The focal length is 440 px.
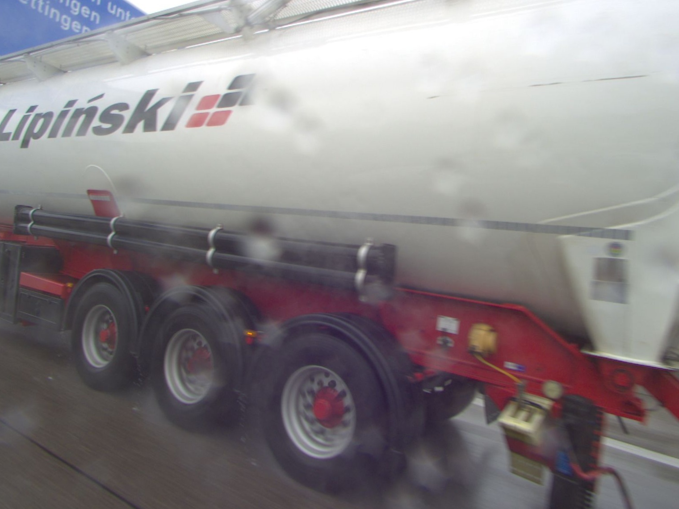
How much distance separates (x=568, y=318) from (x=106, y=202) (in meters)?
4.43

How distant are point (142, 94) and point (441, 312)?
3425 mm

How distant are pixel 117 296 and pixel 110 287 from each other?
0.99 m

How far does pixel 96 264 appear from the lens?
14.8 feet

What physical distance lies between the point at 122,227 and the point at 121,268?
37.7 inches

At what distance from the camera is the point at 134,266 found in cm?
482

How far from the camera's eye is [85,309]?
15.8 feet

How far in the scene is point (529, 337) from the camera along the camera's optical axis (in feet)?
8.75

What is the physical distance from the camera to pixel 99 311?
5.05 metres

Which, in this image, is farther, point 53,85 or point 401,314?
point 53,85

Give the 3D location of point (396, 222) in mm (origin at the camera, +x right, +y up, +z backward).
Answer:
(368, 198, -2848)

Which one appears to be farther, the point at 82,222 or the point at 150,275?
the point at 82,222

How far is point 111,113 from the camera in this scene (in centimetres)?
443

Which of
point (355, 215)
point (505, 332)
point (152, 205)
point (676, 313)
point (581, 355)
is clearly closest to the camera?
point (676, 313)

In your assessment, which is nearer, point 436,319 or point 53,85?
point 436,319

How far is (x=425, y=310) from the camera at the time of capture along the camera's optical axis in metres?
2.93

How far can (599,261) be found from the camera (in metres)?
2.26

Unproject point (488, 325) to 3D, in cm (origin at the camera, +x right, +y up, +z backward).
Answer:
(94, -43, -276)

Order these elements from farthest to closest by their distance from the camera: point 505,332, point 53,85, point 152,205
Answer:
point 53,85 → point 152,205 → point 505,332

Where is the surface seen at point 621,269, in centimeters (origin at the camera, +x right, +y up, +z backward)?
(144, -8, -222)

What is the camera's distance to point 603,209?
2.23 meters

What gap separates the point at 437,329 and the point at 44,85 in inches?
220

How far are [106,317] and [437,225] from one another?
11.7ft
